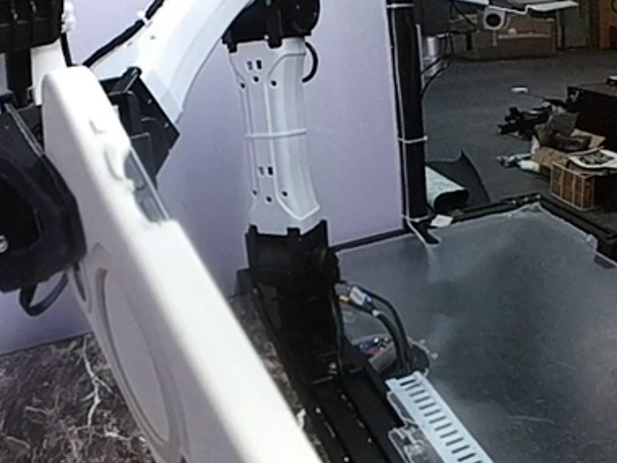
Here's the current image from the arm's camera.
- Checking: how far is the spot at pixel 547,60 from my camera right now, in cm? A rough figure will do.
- I'd estimate 557 cm.
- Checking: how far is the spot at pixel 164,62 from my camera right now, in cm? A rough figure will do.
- I'd estimate 36 cm.
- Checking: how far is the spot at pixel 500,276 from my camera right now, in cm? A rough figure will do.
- I'd estimate 73 cm.
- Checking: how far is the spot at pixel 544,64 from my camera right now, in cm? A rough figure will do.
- I'd estimate 553 cm.
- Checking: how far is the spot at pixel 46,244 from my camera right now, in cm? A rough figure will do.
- I'd estimate 15 cm.
